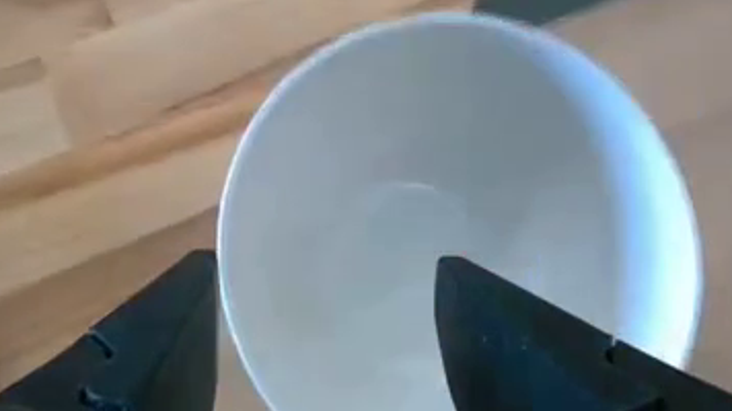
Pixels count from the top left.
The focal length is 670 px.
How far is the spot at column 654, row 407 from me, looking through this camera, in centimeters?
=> About 6.6 cm.
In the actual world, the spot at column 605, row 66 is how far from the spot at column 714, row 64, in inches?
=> About 2.1 in.
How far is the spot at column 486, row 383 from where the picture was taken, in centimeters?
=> About 9.1 cm.
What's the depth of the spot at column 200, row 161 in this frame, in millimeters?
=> About 267 mm.
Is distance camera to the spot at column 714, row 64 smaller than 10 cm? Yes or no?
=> No.
